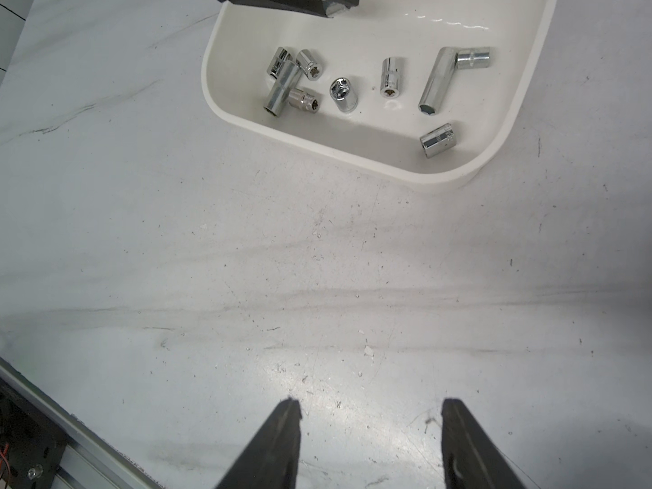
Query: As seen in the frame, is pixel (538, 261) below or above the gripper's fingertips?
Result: above
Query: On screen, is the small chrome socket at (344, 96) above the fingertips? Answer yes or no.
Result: yes
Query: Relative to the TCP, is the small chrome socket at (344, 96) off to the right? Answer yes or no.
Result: no
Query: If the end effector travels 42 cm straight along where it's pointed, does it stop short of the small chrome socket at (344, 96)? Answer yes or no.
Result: no
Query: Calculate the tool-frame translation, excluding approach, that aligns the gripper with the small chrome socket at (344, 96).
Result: 2.6 cm to the left and 7.7 cm up
